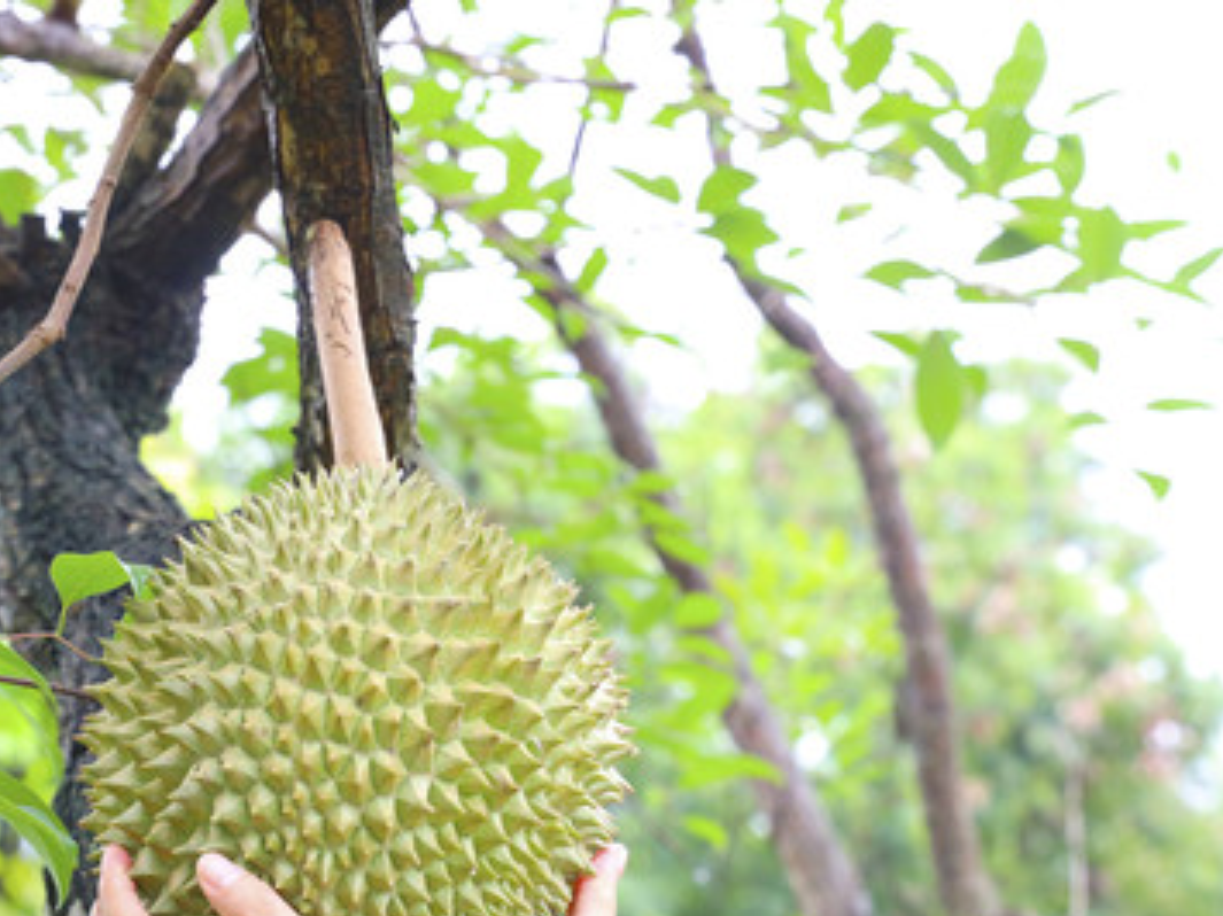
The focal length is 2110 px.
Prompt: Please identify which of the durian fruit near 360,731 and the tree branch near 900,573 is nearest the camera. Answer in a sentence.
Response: The durian fruit near 360,731 and the tree branch near 900,573 differ in depth, and the closer of them is the durian fruit.

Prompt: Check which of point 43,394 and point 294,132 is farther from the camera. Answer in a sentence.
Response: Comparing point 294,132 and point 43,394, the more distant object is point 43,394.

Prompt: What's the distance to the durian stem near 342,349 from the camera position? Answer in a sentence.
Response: The z-distance from the camera to the durian stem near 342,349 is 95.5 cm.

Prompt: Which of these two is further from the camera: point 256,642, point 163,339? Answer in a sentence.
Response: Measured from the camera, the farther of point 256,642 and point 163,339 is point 163,339.

